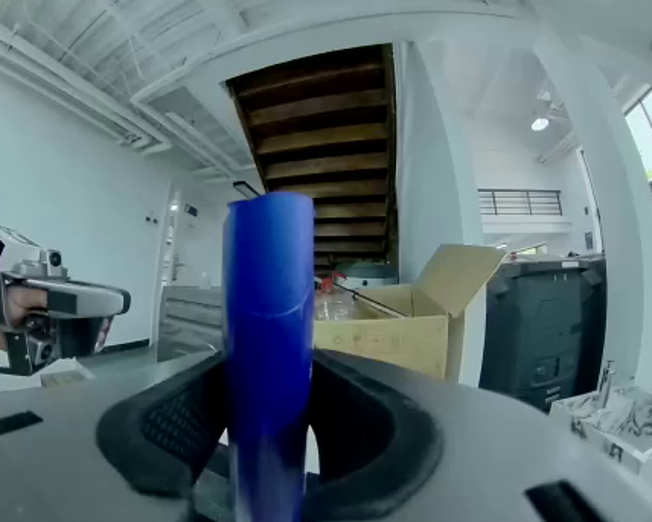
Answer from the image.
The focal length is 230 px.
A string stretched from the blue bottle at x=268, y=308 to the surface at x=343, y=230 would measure 266.6 cm.
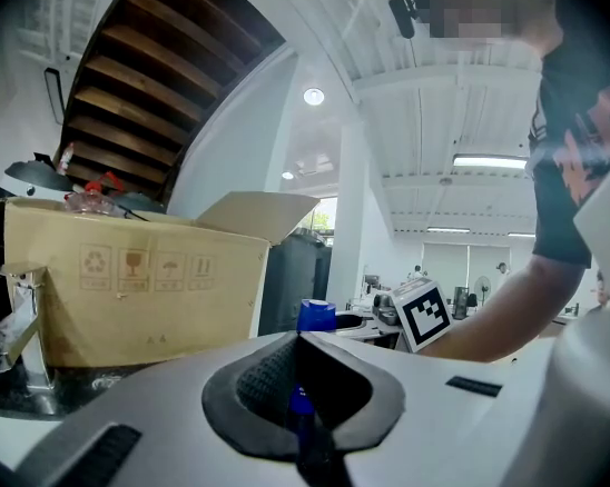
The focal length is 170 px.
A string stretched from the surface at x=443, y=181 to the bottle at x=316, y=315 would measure 296.7 cm.
